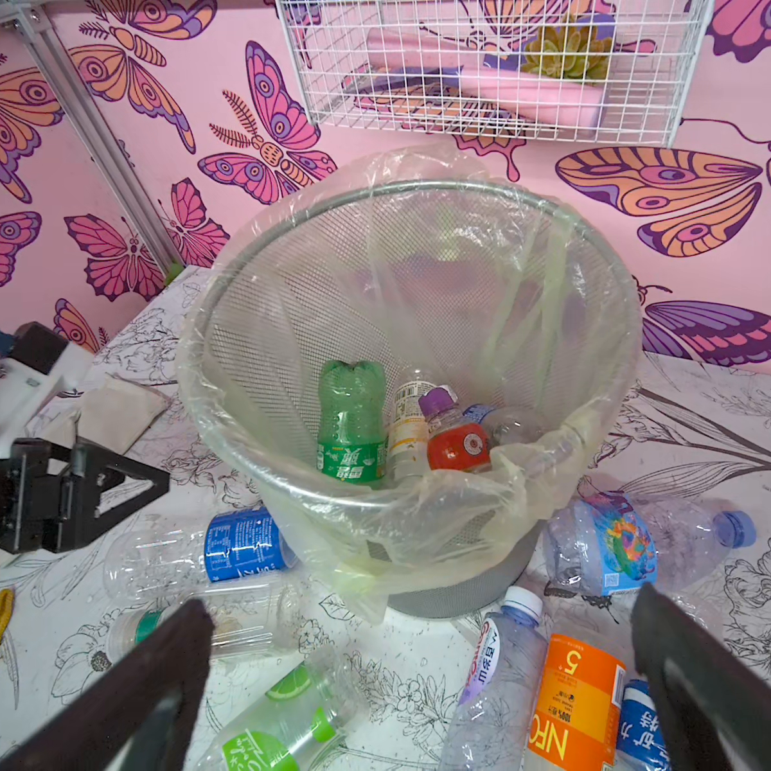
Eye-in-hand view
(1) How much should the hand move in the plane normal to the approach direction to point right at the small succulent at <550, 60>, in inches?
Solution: 3.4 in right, 5.4 in up.
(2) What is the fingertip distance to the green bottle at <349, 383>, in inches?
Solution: 11.5 in.
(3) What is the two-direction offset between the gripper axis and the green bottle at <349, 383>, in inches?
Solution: 2.6 in left, 3.3 in down.
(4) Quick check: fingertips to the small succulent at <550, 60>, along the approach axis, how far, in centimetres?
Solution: 29.7 cm.
